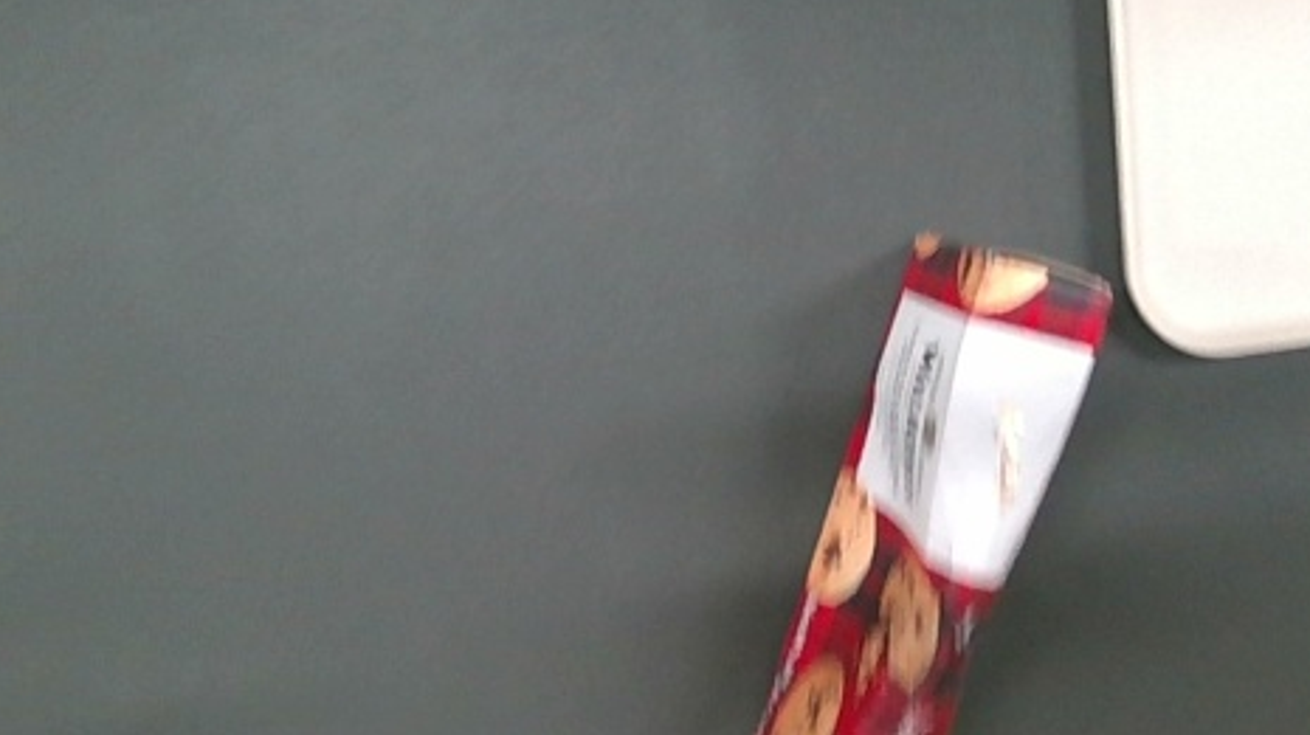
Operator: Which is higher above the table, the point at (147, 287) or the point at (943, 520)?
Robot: the point at (943, 520)
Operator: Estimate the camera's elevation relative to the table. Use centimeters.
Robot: approx. 39.0 cm
